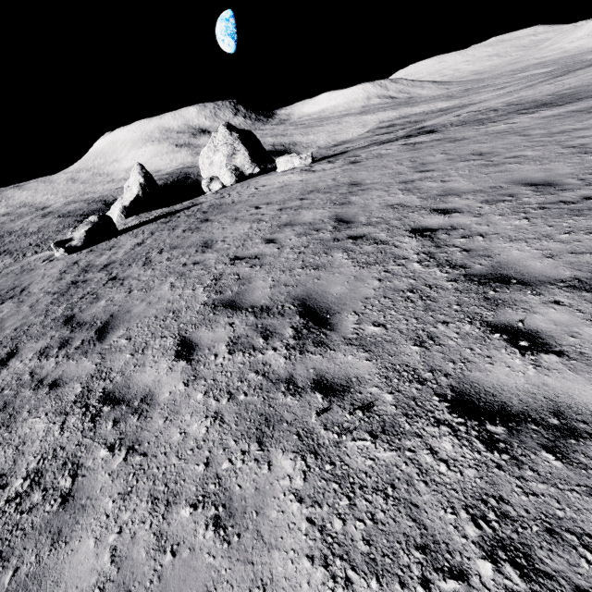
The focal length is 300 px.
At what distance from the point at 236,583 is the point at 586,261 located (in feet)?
16.4

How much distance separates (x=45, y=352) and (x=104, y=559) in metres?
4.57

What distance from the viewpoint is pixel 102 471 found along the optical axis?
286cm

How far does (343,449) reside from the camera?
2.48 metres

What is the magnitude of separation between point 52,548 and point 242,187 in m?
21.1

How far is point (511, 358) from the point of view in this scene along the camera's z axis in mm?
2824

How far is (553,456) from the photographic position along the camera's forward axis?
206 centimetres

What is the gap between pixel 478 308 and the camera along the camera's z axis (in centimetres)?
353

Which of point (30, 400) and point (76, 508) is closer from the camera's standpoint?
point (76, 508)

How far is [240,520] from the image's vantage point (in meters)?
2.20

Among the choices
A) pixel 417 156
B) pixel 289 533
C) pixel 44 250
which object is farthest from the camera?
pixel 44 250

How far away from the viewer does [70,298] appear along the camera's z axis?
25.9ft

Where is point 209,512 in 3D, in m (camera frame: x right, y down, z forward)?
(-0.67, 1.69, 2.30)

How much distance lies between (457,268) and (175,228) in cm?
1202

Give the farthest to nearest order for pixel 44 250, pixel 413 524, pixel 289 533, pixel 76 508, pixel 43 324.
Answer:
1. pixel 44 250
2. pixel 43 324
3. pixel 76 508
4. pixel 289 533
5. pixel 413 524

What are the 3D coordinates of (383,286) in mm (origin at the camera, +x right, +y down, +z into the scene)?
(1316, -146, 4457)

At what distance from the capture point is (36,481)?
2.96 metres

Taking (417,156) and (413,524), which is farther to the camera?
(417,156)

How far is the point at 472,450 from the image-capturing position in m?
2.22

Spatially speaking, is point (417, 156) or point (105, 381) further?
point (417, 156)

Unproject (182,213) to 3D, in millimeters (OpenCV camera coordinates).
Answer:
(-6460, -4720, 16875)

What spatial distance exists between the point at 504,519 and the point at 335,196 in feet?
30.8

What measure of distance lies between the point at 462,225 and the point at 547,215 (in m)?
1.25
